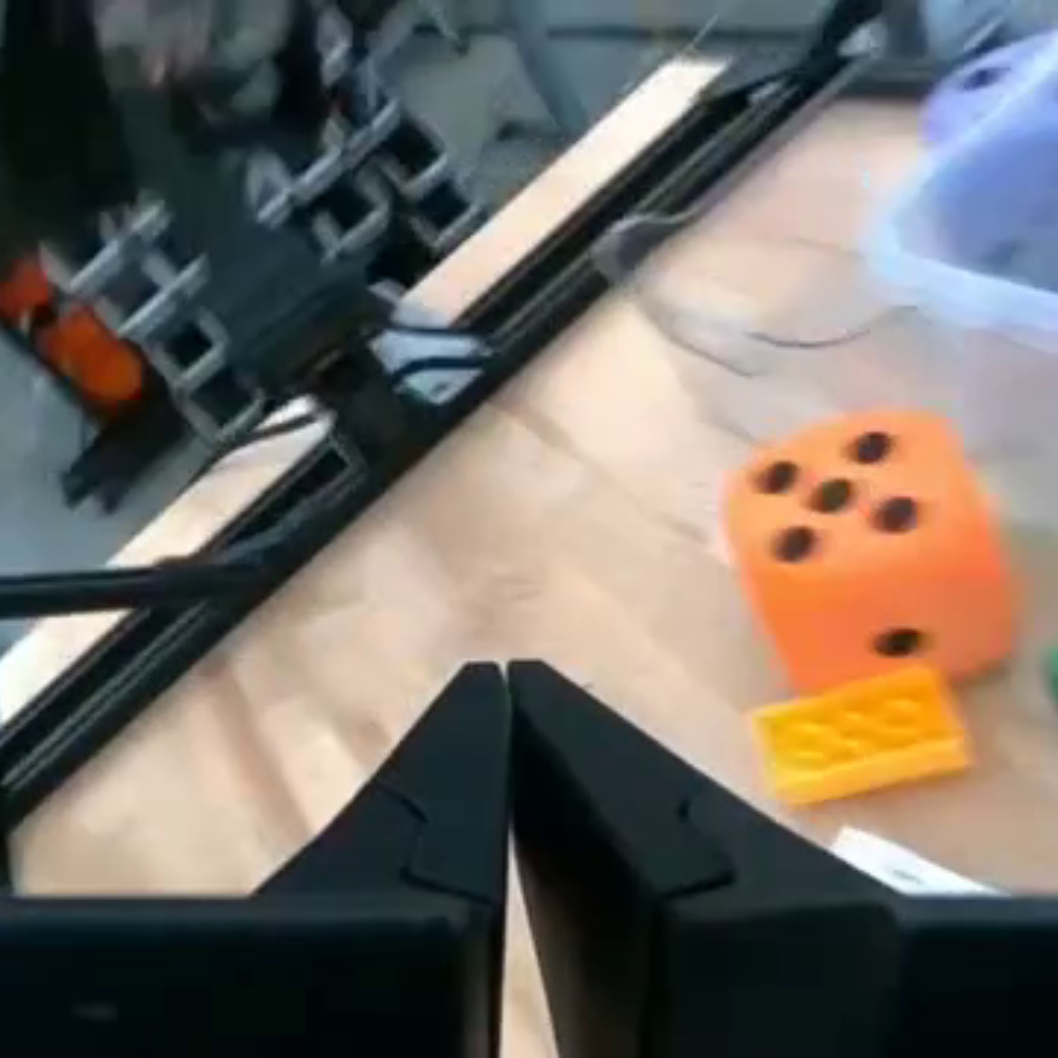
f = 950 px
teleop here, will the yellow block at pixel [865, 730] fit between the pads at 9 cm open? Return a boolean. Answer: True
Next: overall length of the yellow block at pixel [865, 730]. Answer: About 6.7 cm
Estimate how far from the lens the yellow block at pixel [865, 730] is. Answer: About 33.7 cm
